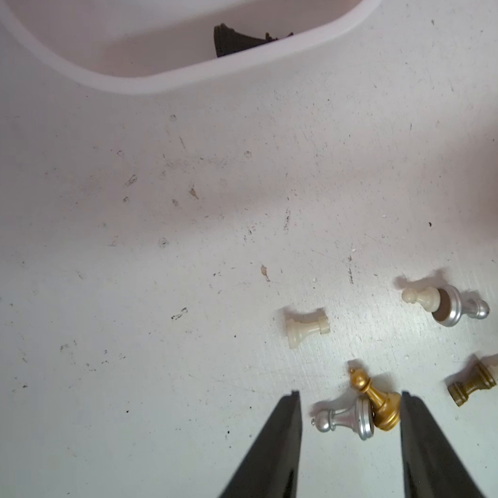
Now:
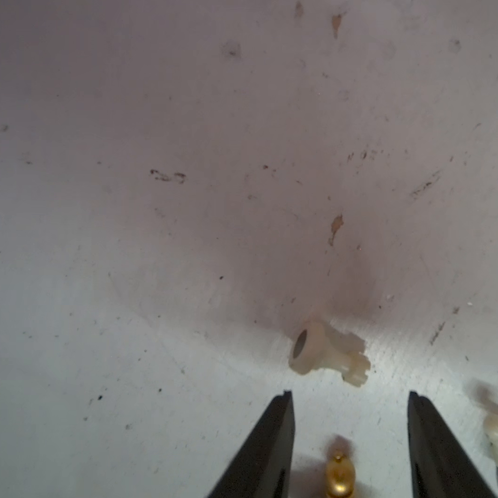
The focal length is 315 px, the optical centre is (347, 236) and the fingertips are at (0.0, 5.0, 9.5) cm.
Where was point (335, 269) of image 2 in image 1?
[279, 289]
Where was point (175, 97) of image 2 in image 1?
[157, 280]
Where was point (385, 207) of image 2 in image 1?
[278, 244]
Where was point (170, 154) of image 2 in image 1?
[172, 304]
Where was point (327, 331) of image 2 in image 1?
[297, 319]
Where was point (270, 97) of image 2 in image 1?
[192, 246]
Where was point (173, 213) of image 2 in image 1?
[194, 327]
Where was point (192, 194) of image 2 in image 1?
[195, 312]
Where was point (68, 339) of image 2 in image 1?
[195, 417]
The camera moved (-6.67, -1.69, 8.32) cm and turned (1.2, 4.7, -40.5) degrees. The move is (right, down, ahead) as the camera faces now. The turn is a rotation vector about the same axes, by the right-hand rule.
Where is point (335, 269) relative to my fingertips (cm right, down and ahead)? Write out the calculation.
In image 1: (279, 289)
Lens distortion: small
Corrected for the turn = (279, 289) rotated by (-1.2, -4.7, 40.5) degrees = (232, 229)
Shift in x = 232 − 335 = -103 px
Pixels from centre = 232 − 347 = -115 px
Depth = (focal length × move right − pixels from centre × move ahead) / shift = (315 × (-6.67) − (-115) × 8.32) / (-103) = (-2101.05 − (-956.8)) / (-103) = -1144.25 / (-103) = 11.1 cm
Right of the camera = (x − centre x) × depth / focal length = (335 − 347) × 11.1 / 315 = -0.4 cm
Down from the camera = (y − centre y) × depth / focal length = (269 − 236) × 11.1 / 315 = 1.2 cm
From the fingertips = (right, down, depth) − fingertips = (-0.4, 1.2, 11.1) − (0.0, 5.0, 9.5) = (-0.4, -3.8, 1.6) cm
If I closed now, would that point be between the fingertips? no
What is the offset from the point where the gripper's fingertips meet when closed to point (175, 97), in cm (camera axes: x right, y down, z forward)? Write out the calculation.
In image 1: (157, 280)
Lens distortion: small, but non-square pixels can throw off triangulation
Estimated depth ≈ 10.2 cm
Right of the camera ≈ -5.6 cm
Down from the camera ≈ -4.2 cm
From the fingertips = (right, down, depth) − fingertips = (-5.6, -4.2, 10.2) − (0.0, 5.0, 9.5) = (-5.6, -9.2, 0.7) cm
If I closed now, would that point be between the fingertips? no
